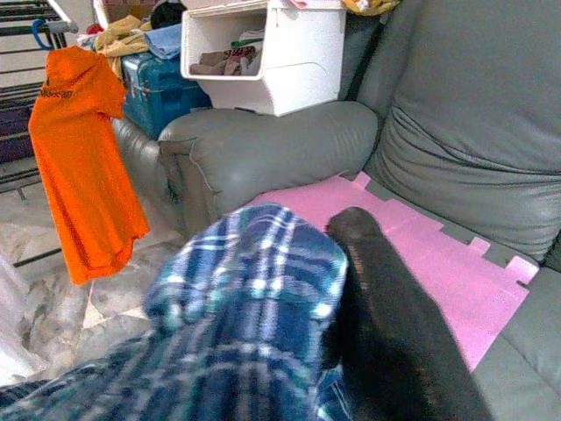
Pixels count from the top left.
Query: If you measured straight from point (46, 131) to point (110, 324) with a ruler, what would you get? Roughly is fine.
Result: 0.61m
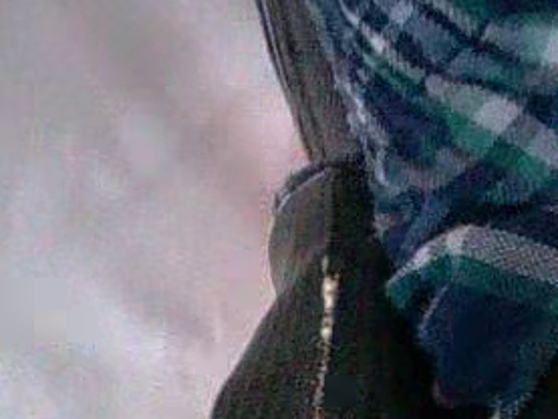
Query: If you measured straight from point (432, 311) to point (500, 91) with a ruler, what would you get? Roughly is fine.
Result: 0.02m
